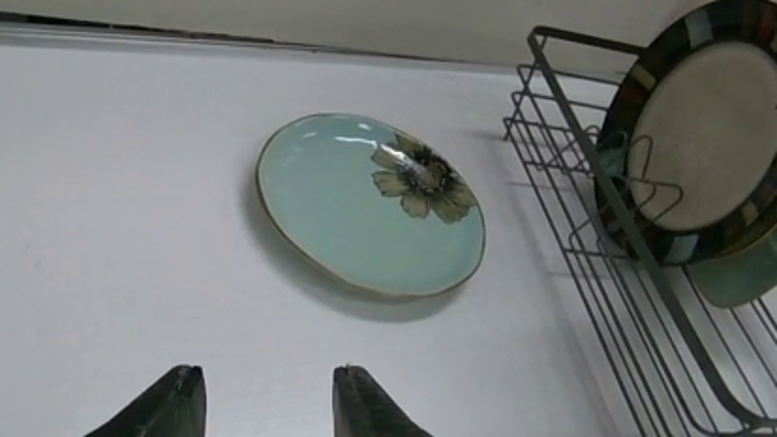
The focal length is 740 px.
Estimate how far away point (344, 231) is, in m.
0.586
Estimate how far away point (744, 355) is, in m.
0.655
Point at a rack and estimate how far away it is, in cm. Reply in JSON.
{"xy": [753, 381], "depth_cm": 63.7}
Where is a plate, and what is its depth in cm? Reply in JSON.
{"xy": [374, 207], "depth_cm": 61.4}
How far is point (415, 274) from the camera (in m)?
0.577
